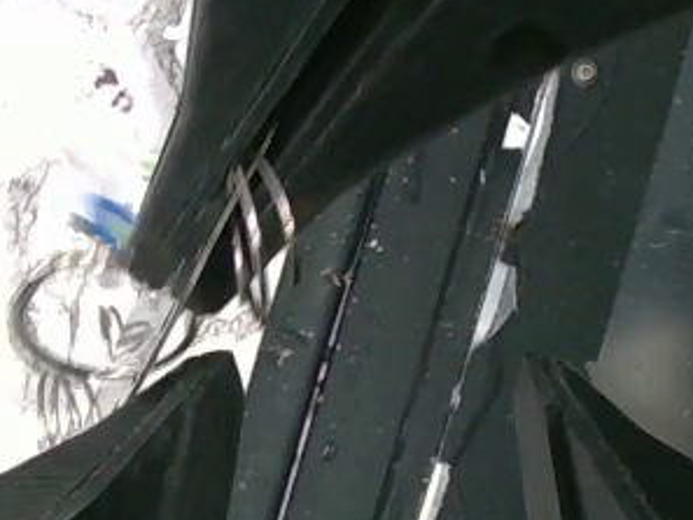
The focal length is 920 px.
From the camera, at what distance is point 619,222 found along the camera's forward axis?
425 mm

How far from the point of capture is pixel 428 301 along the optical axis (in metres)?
0.42

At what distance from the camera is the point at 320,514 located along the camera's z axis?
42.3cm

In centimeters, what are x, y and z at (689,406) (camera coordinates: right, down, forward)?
(16.9, 7.2, 43.8)

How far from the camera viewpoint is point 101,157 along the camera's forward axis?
39.6 cm

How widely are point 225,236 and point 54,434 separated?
11.88 inches

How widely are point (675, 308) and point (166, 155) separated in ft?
1.18

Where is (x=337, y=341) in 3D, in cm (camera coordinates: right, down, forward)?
(-0.4, 3.7, 41.8)

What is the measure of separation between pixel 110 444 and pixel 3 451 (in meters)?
0.33

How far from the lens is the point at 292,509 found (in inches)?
16.61

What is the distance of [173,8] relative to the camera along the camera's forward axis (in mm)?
393

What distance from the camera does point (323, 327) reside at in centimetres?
41.7

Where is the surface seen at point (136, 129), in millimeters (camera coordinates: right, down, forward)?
(-88, -55, 396)

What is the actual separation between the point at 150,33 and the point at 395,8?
315 millimetres

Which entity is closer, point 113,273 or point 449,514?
point 113,273

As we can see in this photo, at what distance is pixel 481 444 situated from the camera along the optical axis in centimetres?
42.6

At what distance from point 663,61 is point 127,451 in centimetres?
38.1

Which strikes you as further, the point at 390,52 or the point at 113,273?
the point at 113,273

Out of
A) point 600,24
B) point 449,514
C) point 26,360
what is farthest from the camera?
point 449,514

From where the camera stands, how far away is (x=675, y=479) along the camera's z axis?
90 mm

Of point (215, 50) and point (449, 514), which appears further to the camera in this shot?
point (449, 514)

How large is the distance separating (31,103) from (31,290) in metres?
0.08

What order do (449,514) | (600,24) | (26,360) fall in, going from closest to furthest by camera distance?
(600,24), (26,360), (449,514)
